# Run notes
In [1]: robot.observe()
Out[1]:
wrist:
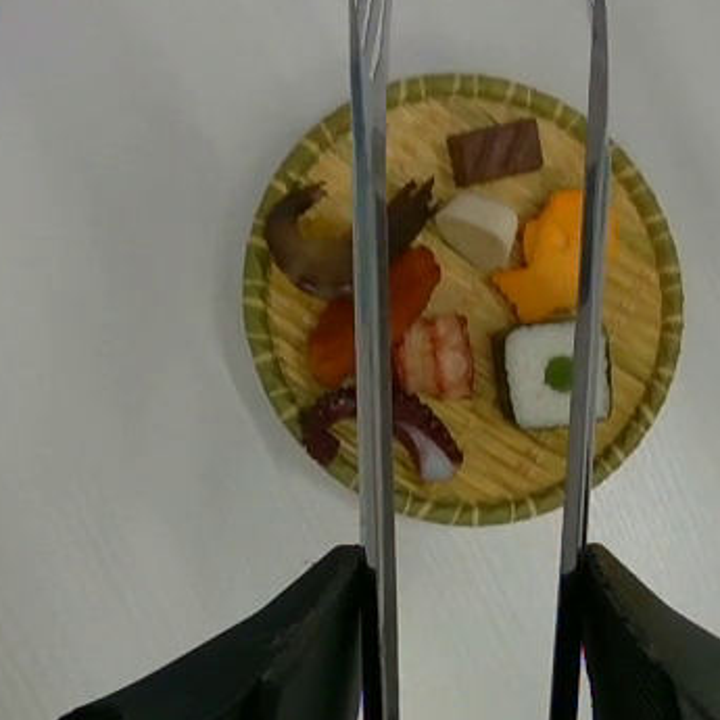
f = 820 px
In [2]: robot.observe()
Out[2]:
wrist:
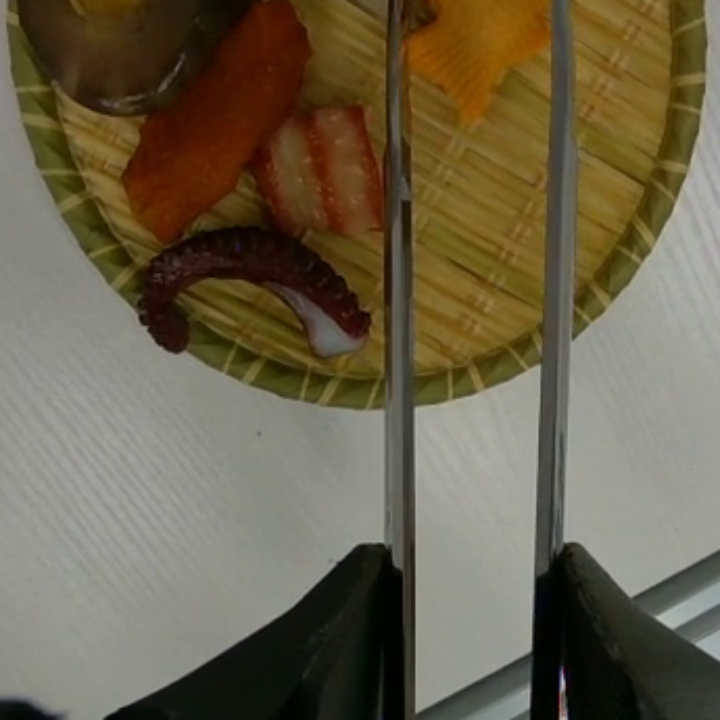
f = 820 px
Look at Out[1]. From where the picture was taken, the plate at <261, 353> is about 30.3 cm away.
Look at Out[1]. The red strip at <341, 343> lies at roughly 30.1 cm from the camera.
